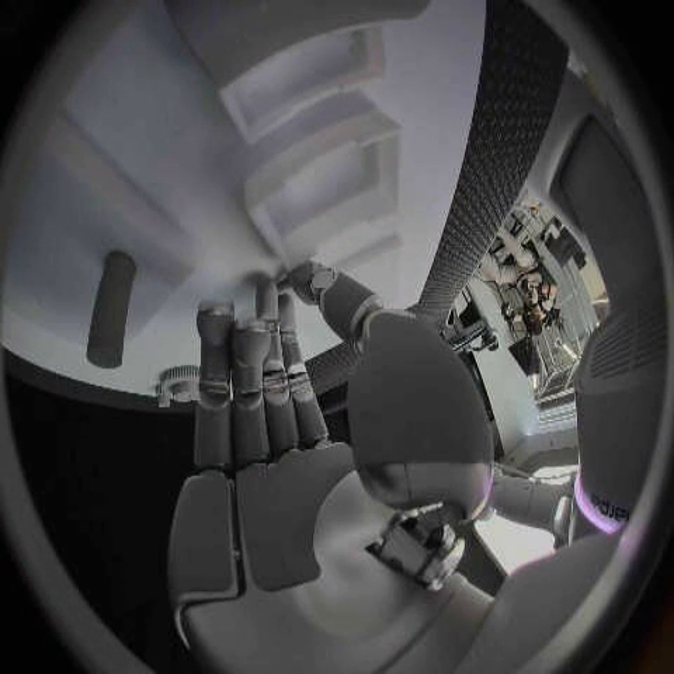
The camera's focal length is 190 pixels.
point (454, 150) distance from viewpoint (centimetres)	8.0
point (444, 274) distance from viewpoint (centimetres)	24.0
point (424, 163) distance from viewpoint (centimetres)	8.4
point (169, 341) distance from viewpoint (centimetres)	13.1
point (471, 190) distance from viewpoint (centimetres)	12.0
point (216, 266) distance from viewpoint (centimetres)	9.7
